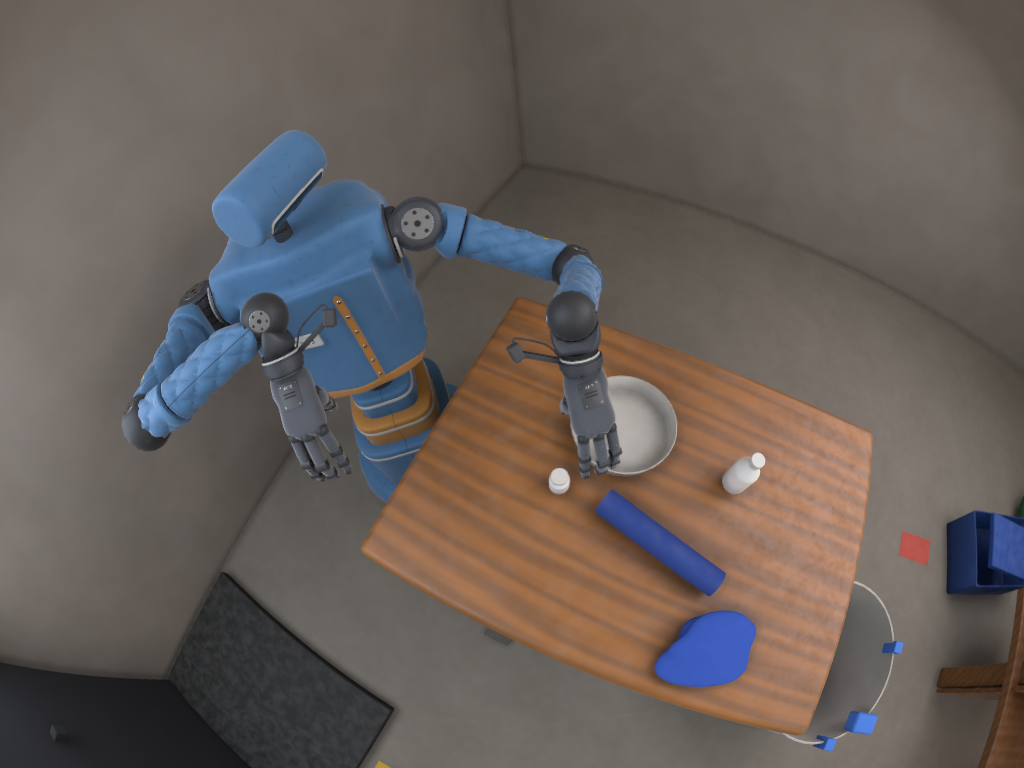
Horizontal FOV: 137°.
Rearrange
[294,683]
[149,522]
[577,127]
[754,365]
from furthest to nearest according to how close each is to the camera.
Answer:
[577,127] > [754,365] > [294,683] > [149,522]

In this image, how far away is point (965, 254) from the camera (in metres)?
1.512

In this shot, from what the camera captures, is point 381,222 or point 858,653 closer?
point 381,222

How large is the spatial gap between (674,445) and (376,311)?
2.353 ft

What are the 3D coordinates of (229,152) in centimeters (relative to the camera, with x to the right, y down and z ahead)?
(-91.6, -75.1, 103.9)

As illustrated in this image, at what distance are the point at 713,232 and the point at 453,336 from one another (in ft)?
5.737

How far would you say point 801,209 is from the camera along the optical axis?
6.909ft

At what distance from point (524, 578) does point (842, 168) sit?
2.654m

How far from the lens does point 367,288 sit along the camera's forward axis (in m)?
0.785

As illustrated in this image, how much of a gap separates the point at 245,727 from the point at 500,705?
1.126 meters

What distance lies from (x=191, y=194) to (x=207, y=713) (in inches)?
82.60

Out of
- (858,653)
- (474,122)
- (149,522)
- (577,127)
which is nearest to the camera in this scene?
(858,653)

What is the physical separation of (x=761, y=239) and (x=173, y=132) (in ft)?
9.942

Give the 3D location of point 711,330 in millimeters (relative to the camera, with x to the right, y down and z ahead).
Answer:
(1017, -273, 2016)

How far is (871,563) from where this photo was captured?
1.318m

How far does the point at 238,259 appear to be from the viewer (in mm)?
685

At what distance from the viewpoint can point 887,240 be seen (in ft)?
6.109

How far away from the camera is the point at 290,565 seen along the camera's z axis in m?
1.583

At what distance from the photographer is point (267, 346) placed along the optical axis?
51.3 centimetres

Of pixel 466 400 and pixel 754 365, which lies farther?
pixel 754 365

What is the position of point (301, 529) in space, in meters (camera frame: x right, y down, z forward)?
(-0.931, 0.643, 1.667)

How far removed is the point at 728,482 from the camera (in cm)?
83.1
